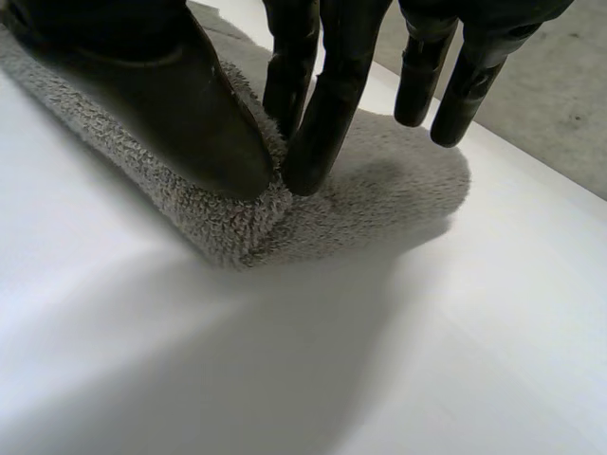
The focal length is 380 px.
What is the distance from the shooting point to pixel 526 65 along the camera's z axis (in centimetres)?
55.9

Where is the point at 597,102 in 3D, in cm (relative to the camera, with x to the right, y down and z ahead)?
(41.6, -17.0, 51.7)

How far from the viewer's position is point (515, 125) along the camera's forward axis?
578 mm

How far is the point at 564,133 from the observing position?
21.39 inches

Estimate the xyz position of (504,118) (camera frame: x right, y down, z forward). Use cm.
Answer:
(32.2, -16.7, 58.6)

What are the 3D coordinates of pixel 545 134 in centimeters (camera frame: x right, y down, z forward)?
(36.9, -13.6, 55.7)

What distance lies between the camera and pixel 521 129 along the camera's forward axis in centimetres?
57.4

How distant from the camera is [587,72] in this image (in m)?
0.520

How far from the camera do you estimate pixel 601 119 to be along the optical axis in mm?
517

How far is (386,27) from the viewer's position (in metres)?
0.671

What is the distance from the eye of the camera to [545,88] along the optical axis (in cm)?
54.9

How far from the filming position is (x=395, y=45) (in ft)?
2.200
